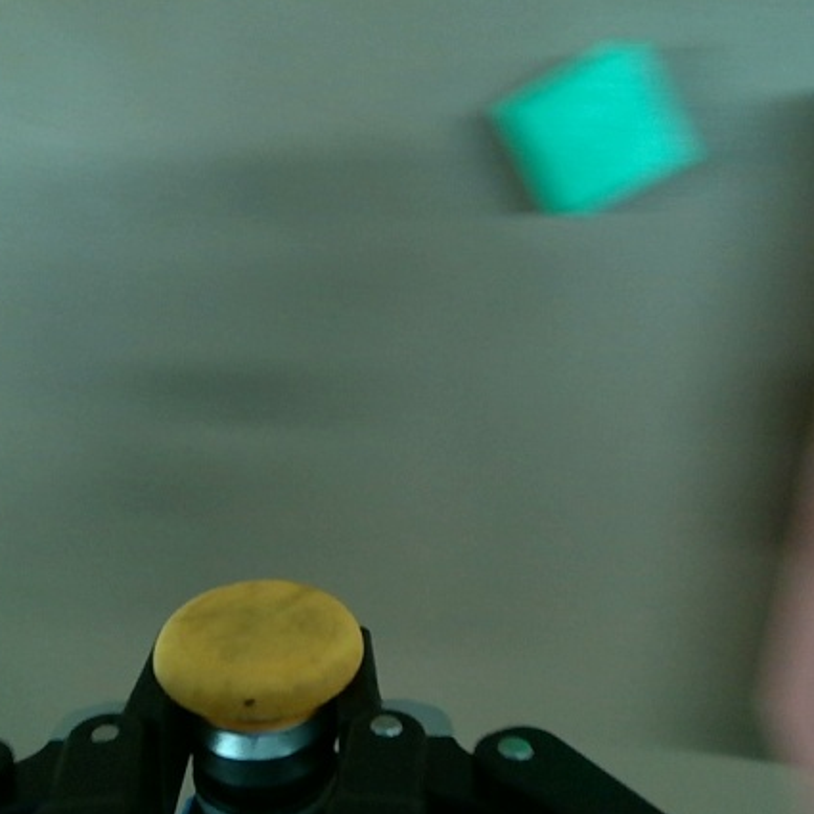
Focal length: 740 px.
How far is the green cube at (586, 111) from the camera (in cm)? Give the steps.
Physical size ~ 5.2 cm
Endpoints: (563, 66), (629, 193)
Size in the image = sqrt((629 - 563)**2 + (193 - 66)**2) = 143 px
Distance = focal length * physical size / size in the image = 740 * 5.2 / 143 = 26.9 cm
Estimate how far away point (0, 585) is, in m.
0.481
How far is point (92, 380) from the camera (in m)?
0.415
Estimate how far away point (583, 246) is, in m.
0.332
